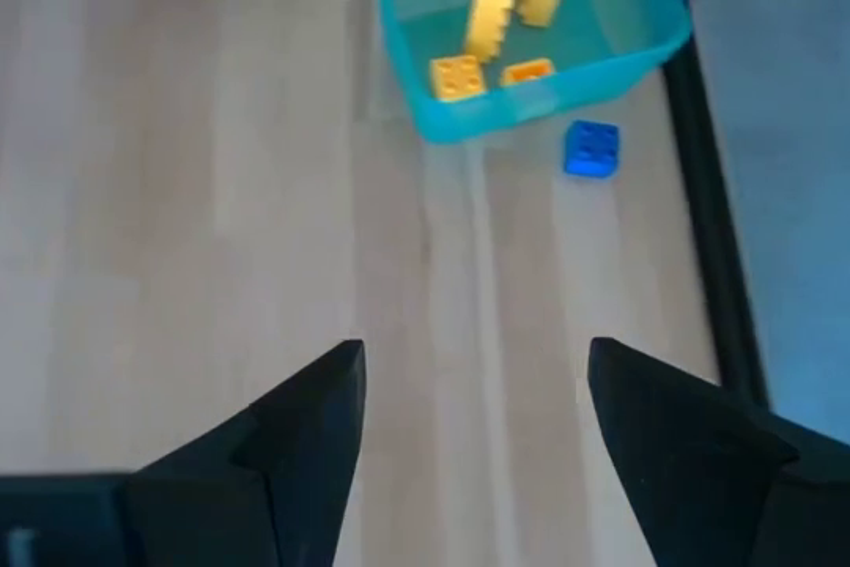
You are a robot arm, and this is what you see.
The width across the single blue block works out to 38 millimetres.
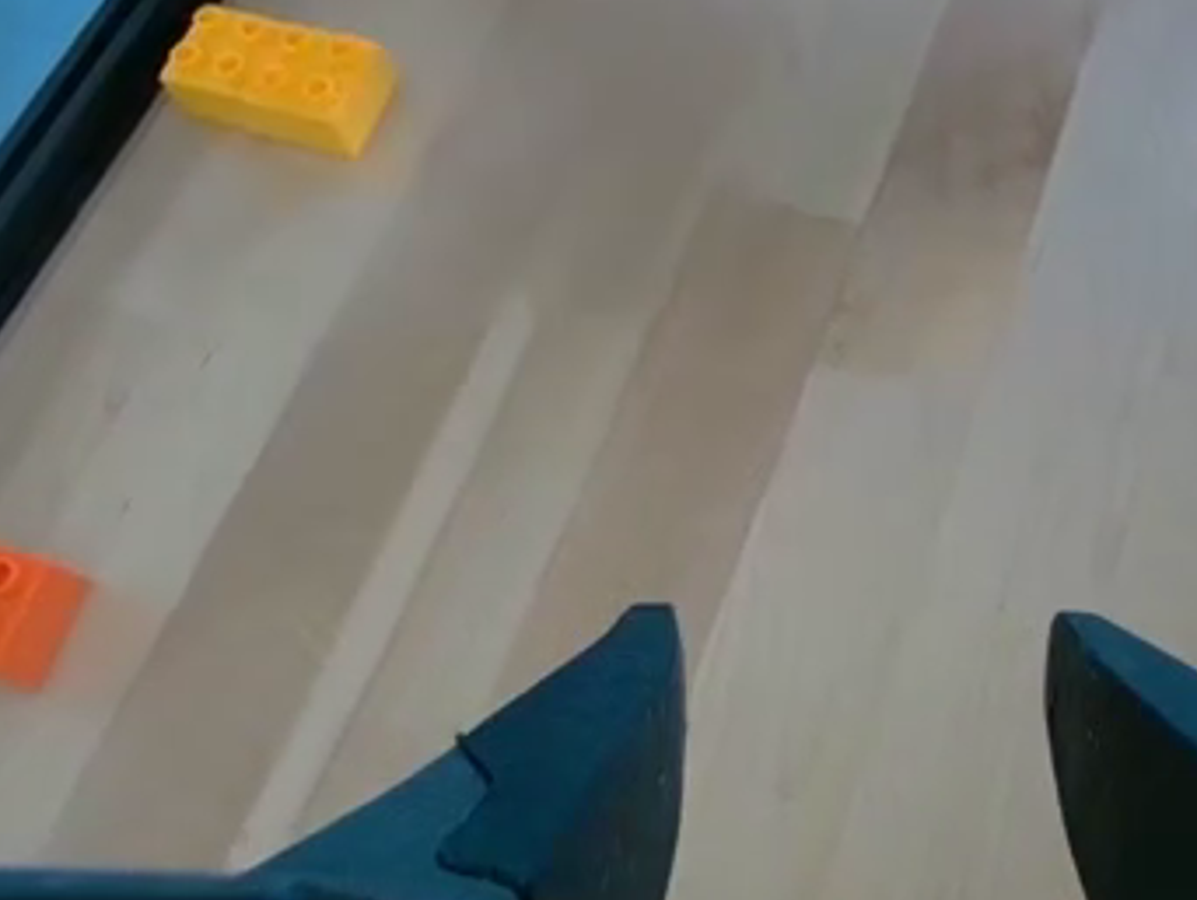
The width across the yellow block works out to 39 millimetres.
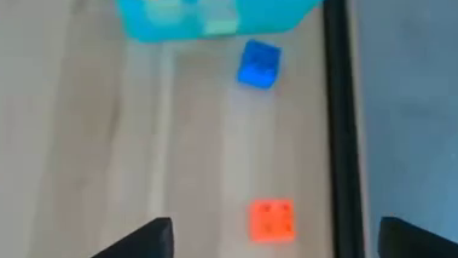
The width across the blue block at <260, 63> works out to 35 millimetres.
